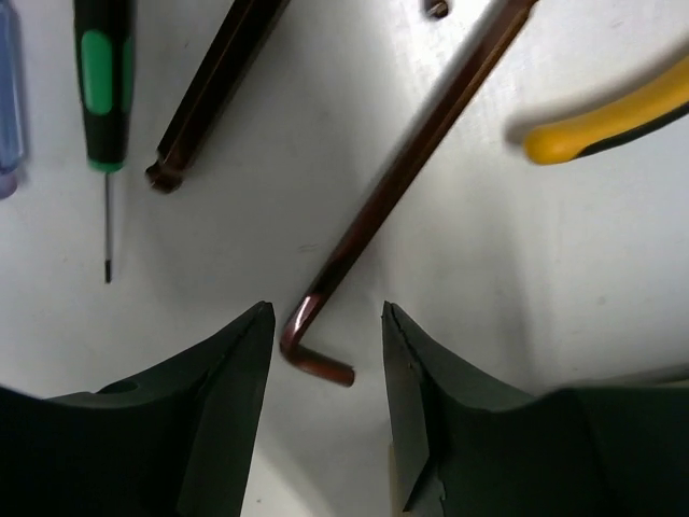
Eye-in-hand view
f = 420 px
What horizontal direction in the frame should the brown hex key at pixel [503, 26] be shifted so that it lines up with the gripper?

left

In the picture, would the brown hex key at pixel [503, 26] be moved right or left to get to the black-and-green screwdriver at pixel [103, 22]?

left

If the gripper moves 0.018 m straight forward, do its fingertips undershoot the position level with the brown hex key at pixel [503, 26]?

yes

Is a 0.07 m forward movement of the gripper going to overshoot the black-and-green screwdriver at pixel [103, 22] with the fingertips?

yes

